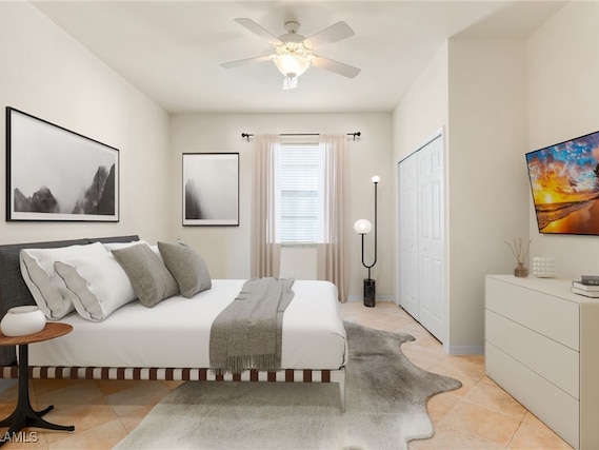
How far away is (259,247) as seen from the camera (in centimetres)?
486

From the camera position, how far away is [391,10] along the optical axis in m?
2.53

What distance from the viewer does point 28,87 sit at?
247cm

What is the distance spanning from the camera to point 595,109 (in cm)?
222

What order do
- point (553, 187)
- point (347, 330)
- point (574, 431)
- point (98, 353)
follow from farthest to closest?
point (347, 330) > point (553, 187) > point (98, 353) > point (574, 431)

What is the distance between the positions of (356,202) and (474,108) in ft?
7.47

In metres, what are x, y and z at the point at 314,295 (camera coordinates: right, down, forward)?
(0.13, 0.59, 2.69)

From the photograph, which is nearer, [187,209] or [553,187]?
[553,187]

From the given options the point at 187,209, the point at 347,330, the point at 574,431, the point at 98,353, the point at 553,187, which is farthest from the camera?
the point at 187,209

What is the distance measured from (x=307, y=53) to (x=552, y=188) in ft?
7.55

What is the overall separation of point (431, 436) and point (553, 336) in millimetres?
911

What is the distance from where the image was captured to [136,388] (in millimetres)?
2319

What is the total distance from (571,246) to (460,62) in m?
1.84

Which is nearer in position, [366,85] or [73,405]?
[73,405]

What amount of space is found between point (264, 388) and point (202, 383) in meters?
0.47

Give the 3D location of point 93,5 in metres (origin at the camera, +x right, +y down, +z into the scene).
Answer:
(-1.61, -1.71, 2.52)

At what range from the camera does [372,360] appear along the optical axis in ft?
9.05

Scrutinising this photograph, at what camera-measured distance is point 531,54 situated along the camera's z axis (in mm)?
2874

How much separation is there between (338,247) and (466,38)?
295cm

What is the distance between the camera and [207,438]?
69.0 inches

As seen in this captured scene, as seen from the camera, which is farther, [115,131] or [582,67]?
[115,131]

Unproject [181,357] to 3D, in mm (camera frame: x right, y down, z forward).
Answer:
(-728, 821, 1986)

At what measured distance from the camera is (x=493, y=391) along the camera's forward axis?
7.45 ft
